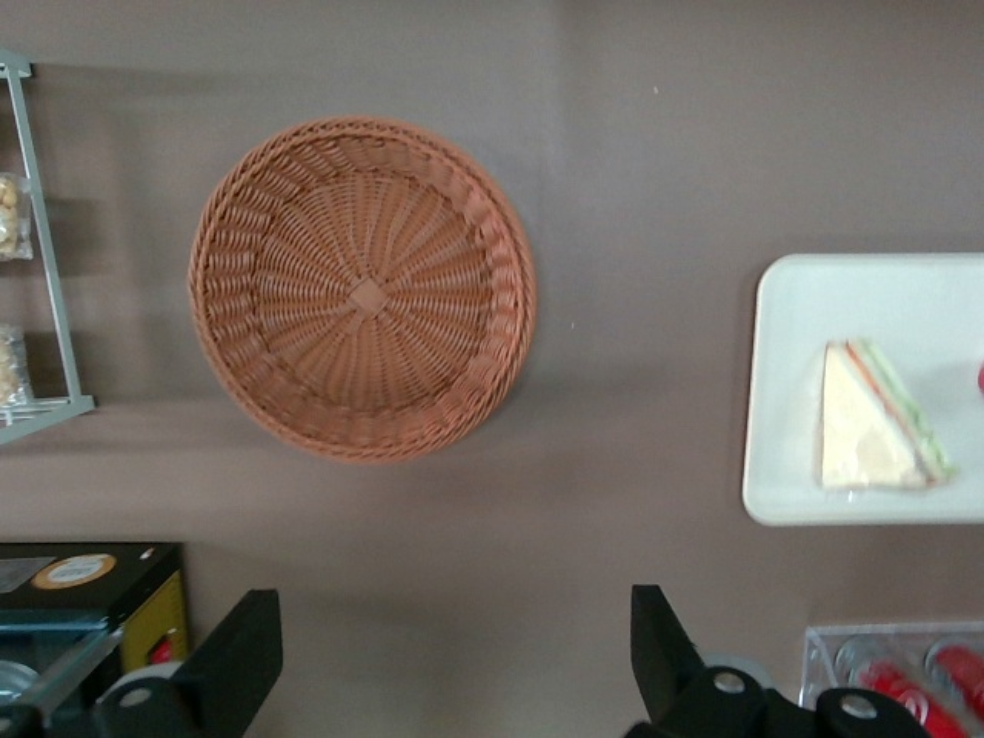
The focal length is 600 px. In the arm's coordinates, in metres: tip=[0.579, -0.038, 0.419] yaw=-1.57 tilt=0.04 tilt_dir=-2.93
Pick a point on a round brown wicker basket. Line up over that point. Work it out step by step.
Round brown wicker basket: pixel (365, 288)
Going straight down, the gripper lands at: (477, 347)
Error right in the image ≈ -0.103 m
Error up in the image ≈ 0.055 m
Image right, in the arm's axes = (cos(yaw), sin(yaw)) = (cos(-1.57), sin(-1.57)) = (0.001, -1.000)
Image up, in the arm's axes = (-sin(yaw), cos(yaw)) = (1.000, 0.001)
Move = error right × image right + error up × image up = -0.103 × (0.001, -1.000) + 0.055 × (1.000, 0.001) = (0.055, 0.103) m
Goal = tip + move = (0.579, -0.038) + (0.055, 0.103) = (0.634, 0.065) m
Distance to move = √(0.055² + 0.103²) = 0.117 m
Lined up to begin with (within 0.02 m)? 0.117 ≥ 0.02, so no
